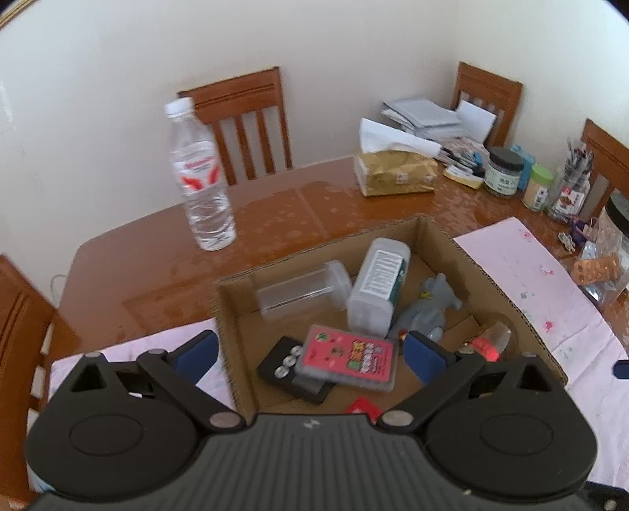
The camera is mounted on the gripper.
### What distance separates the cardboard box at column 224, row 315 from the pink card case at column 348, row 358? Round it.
about 12 cm

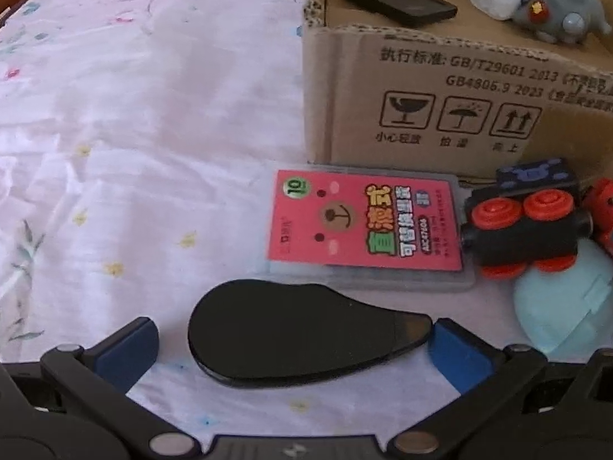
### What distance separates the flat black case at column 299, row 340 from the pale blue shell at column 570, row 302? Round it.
about 11 cm

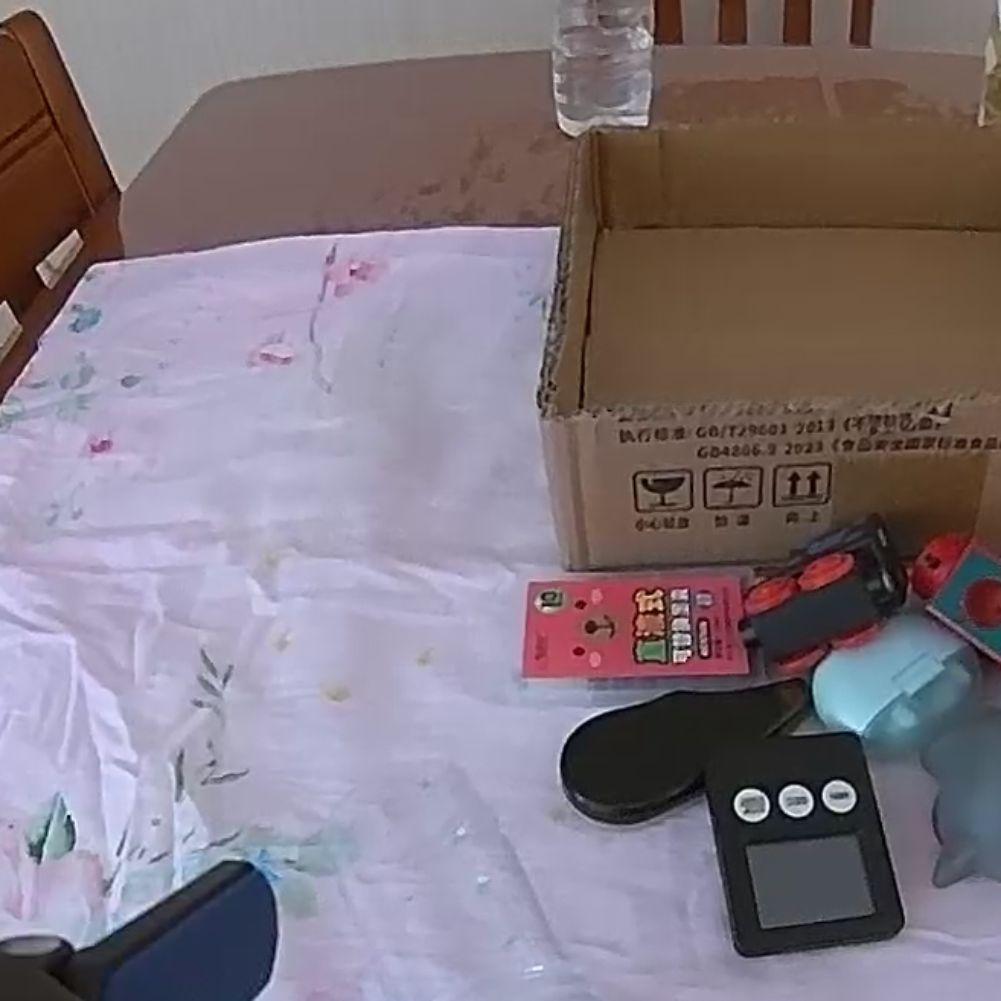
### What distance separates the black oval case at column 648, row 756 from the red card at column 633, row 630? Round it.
about 5 cm

